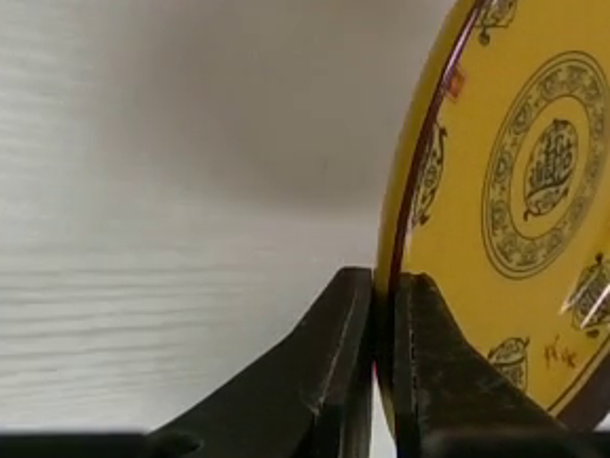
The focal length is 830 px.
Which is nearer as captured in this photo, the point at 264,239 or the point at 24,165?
the point at 24,165

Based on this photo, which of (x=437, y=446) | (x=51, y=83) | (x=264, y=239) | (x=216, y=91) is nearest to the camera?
(x=437, y=446)

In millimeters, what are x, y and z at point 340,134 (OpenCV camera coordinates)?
(11, -28, 243)

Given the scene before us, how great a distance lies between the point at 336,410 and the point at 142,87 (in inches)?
5.63

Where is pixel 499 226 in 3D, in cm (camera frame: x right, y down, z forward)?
(4.4, 0.0, 18.5)

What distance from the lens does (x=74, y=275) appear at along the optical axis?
0.219m

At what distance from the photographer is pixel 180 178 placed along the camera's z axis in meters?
0.224

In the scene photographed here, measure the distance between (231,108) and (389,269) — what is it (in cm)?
10.4

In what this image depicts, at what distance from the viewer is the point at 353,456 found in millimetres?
98

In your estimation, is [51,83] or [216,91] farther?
[216,91]

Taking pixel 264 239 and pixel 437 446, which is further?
pixel 264 239

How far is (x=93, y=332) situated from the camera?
0.226 m

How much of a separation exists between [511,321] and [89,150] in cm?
11.3

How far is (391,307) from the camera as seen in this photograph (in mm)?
132

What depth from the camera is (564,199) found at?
203mm

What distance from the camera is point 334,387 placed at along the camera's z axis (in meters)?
0.092

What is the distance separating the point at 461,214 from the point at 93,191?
0.311 feet

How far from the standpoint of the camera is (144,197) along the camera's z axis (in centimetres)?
22.1

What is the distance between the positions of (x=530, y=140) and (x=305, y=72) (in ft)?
0.247

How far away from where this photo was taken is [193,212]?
0.229 meters

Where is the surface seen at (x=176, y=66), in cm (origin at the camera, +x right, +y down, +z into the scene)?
(-3.2, -4.1, 21.3)

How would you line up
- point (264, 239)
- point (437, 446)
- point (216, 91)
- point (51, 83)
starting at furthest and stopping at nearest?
point (264, 239), point (216, 91), point (51, 83), point (437, 446)

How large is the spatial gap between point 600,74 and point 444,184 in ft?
0.196
